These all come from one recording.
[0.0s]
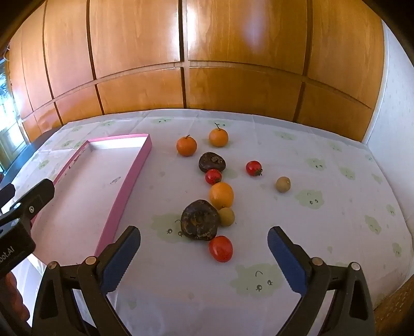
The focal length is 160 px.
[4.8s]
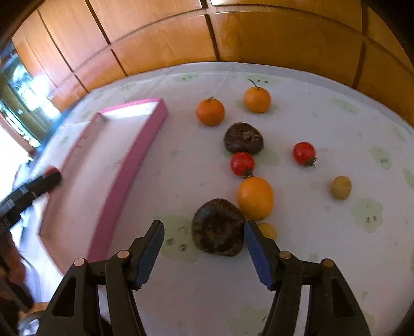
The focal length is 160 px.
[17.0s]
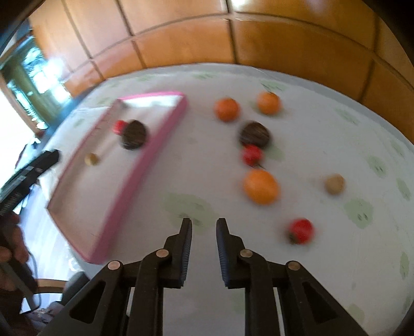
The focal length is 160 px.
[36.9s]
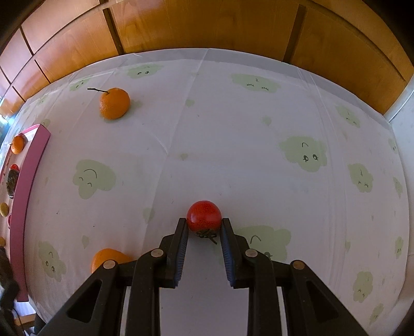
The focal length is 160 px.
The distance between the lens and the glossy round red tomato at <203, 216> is 0.11 metres.
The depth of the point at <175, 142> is 0.15 metres.
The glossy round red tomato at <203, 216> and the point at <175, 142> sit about 0.08 metres from each other.
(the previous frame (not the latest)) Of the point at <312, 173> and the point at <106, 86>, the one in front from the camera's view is the point at <312, 173>.
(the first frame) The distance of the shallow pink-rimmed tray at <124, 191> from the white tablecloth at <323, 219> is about 0.32 metres.
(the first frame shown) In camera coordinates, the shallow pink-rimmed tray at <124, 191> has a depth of 0.22 metres.
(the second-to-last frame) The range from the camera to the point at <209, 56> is 0.38 metres.
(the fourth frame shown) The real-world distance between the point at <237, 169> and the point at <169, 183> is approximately 0.06 metres.
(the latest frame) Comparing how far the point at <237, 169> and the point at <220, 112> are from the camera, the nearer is the point at <237, 169>.
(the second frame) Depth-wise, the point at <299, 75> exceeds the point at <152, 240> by 0.15 metres.
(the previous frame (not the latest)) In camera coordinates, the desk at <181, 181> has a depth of 0.20 metres.
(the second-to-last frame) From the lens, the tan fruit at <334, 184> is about 0.14 metres away.
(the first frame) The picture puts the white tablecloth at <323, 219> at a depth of 0.20 metres.
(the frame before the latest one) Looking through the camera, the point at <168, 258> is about 0.07 metres away.
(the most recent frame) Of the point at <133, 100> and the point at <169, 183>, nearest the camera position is the point at <169, 183>.
